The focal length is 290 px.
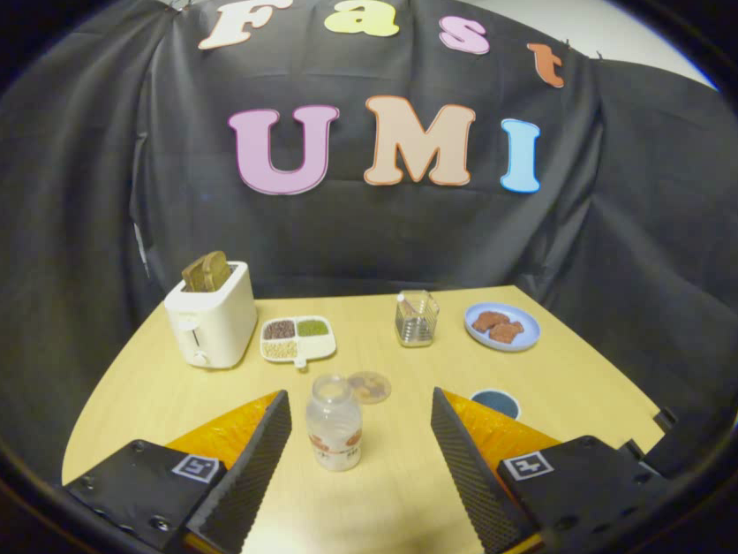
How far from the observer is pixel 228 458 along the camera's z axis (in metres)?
0.073

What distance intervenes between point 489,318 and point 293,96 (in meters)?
0.846

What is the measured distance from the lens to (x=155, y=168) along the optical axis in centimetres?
60.7

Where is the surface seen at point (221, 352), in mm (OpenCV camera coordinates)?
(-261, 152, 446)

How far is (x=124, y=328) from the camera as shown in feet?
2.002

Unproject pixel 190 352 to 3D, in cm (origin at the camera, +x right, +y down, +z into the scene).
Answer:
(-32.4, 15.3, 43.5)

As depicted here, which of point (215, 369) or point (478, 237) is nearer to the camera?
point (215, 369)

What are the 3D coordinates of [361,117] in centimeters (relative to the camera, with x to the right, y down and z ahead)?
(-2.1, -50.7, 68.6)

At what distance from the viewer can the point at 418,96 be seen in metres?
0.675

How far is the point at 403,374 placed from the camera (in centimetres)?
50.3

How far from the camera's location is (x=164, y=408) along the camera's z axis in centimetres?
35.1

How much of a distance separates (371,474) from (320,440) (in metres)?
0.124

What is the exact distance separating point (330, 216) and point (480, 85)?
70.3cm

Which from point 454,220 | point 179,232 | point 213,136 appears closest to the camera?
point 213,136

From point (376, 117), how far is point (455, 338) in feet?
2.277

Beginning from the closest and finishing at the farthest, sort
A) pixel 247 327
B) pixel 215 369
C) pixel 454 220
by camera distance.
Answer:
1. pixel 215 369
2. pixel 247 327
3. pixel 454 220

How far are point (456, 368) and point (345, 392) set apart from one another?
33.7cm

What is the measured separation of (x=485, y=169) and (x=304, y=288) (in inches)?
28.73

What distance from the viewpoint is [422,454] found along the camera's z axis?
0.335 meters

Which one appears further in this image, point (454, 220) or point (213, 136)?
point (454, 220)

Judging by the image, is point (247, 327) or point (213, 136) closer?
point (247, 327)

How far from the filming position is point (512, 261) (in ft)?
3.095

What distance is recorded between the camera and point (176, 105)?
53.7cm
